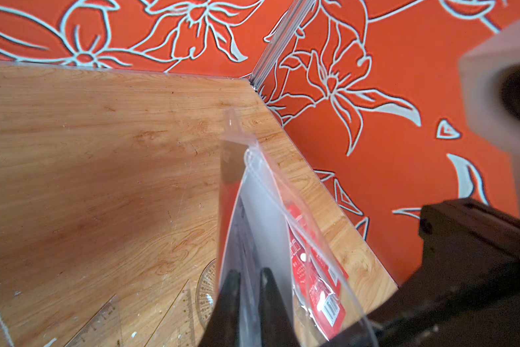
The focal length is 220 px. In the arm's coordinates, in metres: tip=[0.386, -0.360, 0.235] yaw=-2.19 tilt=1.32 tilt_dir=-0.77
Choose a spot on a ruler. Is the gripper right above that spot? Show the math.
Ruler: at (96, 342)
Going straight down, the gripper lands at: (248, 279)
Offset right in the picture ≈ -0.045 m
Offset up in the picture ≈ 0.003 m
Picture right, in the arm's axes = (cos(yaw), sin(yaw)) = (cos(-2.19), sin(-2.19)) = (-0.580, -0.814)
Picture up, in the arm's axes = (-sin(yaw), cos(yaw)) = (0.814, -0.580)
Move = offset right × picture right + offset up × picture up = -0.045 × (-0.580, -0.814) + 0.003 × (0.814, -0.580) = (0.029, 0.035) m
New position = tip + move = (0.386, -0.360) + (0.029, 0.035) = (0.415, -0.325) m
Distance to move = √(0.029² + 0.035²) = 0.045 m
Lined up (within 0.02 m)? 0.045 ≥ 0.02, so no
